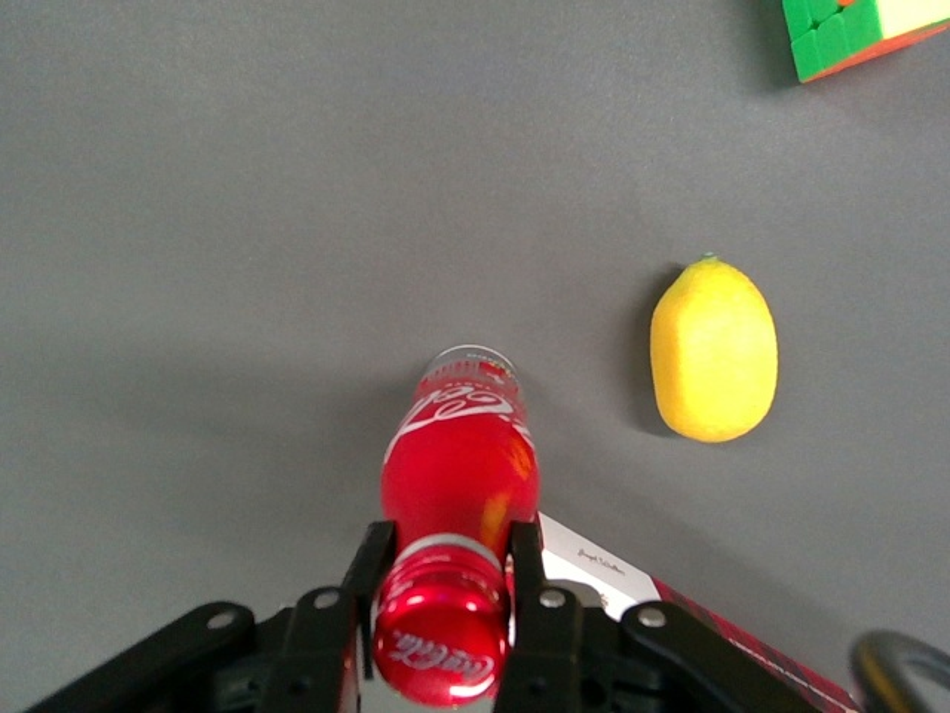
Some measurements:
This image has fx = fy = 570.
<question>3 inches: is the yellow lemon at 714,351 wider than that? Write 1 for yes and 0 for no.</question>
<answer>0</answer>
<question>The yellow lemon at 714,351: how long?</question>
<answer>3.3 inches</answer>
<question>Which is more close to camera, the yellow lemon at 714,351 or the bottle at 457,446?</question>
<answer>The bottle</answer>
